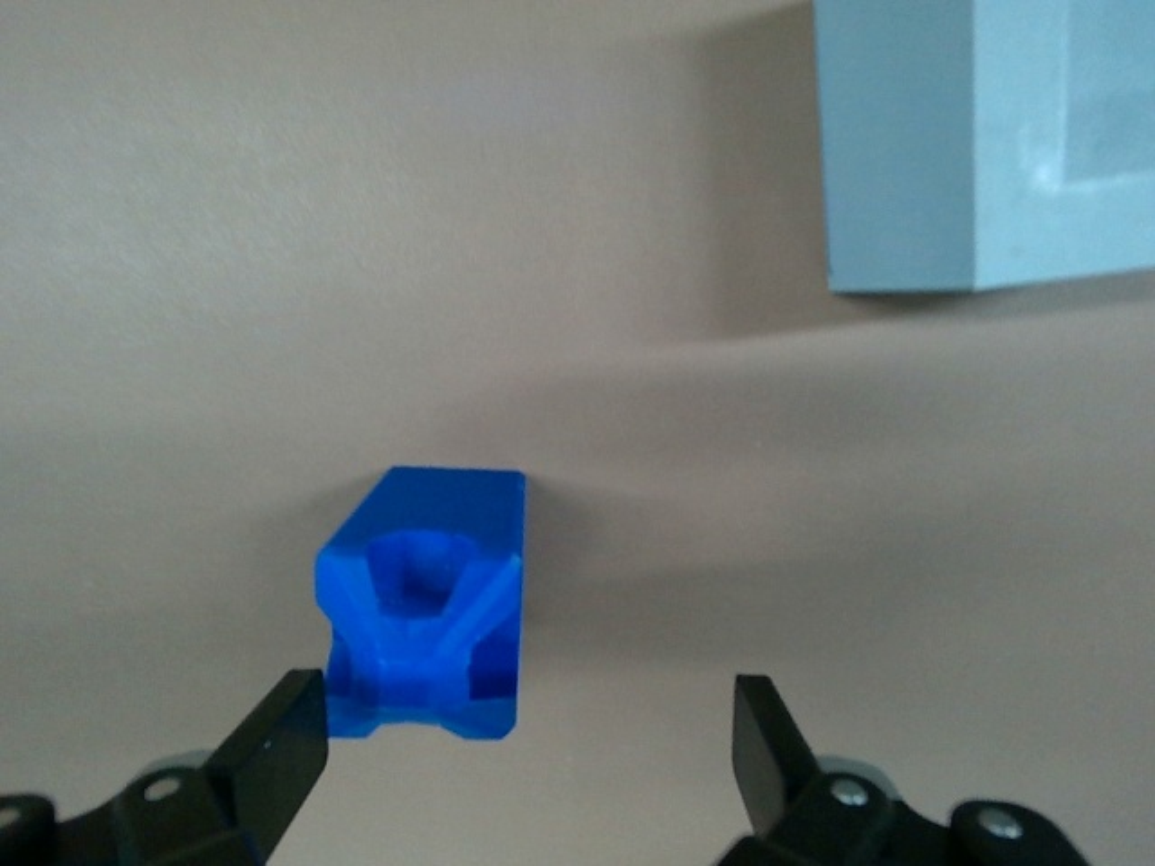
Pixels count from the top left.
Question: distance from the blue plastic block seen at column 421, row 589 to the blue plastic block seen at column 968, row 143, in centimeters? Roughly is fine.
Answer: 15cm

